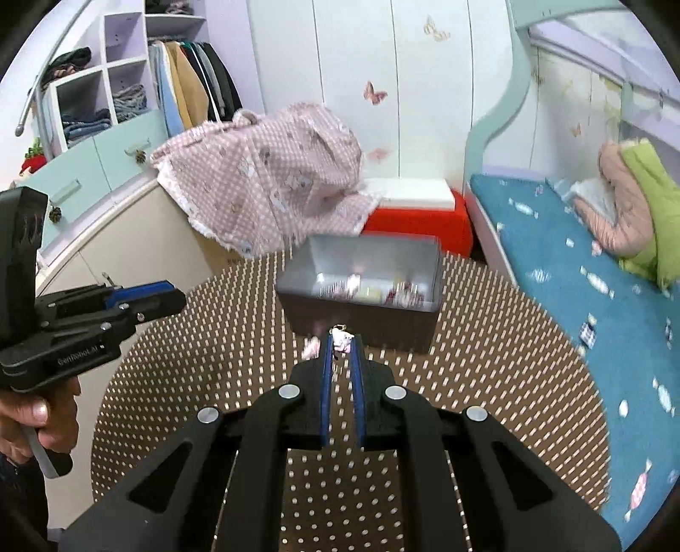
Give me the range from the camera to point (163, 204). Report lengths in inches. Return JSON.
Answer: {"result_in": 32.2}
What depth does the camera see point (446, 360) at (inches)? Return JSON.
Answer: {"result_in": 8.8}
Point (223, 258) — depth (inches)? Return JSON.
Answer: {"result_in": 41.8}
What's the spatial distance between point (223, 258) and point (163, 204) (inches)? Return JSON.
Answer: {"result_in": 14.2}
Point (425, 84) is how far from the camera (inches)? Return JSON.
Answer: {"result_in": 39.8}
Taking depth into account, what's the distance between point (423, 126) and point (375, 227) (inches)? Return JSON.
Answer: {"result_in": 24.4}
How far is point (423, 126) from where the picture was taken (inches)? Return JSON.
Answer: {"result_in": 45.9}
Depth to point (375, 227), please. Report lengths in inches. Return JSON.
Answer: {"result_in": 48.8}
